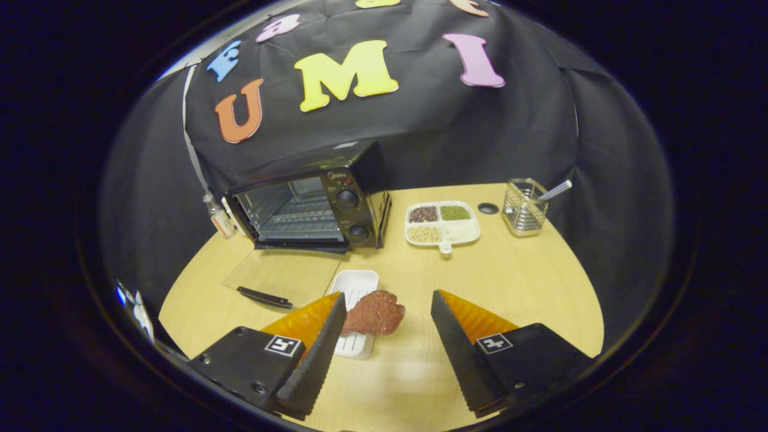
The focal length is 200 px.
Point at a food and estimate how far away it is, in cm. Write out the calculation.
Position in the image: (422, 234)
Edges: (407, 234), (440, 234)
Size in pixels = 440 − 407 = 33 px
Real size ≈ 6.4 cm
Distance = focal length × real size / size in pixels = 200 × 6.4 / 33 = 38.8 cm
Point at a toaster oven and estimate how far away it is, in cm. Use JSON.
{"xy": [310, 204], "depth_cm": 49.8}
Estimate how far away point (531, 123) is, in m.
0.45
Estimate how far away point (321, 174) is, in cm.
27.7
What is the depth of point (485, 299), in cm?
24.9
